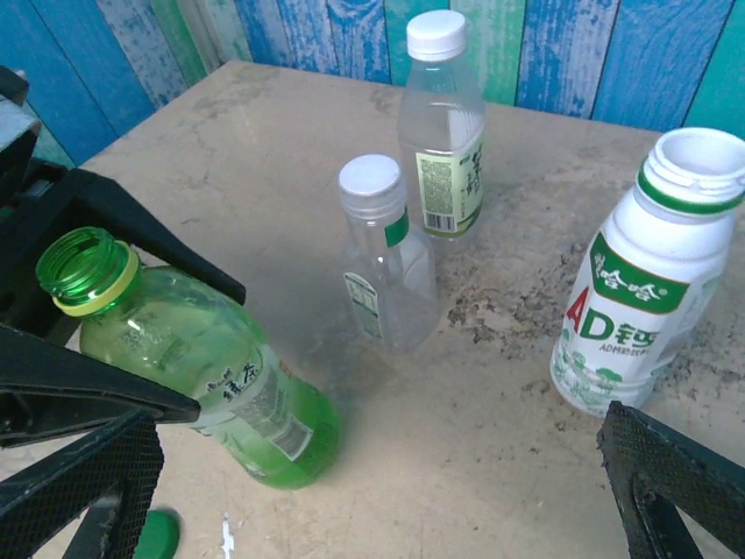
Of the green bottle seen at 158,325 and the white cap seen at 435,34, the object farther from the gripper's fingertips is the white cap.
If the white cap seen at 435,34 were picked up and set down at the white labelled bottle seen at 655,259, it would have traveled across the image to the right.
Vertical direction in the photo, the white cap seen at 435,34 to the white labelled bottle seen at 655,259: down.
